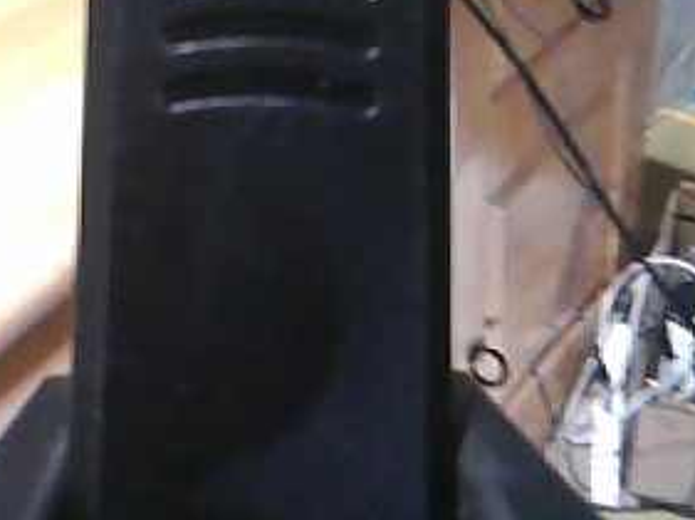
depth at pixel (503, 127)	113.9 centimeters.
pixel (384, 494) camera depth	10.6 centimeters.
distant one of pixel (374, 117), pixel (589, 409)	Pixel (589, 409).
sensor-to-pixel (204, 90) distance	10.8 centimeters.
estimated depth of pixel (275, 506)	10.4 centimeters.
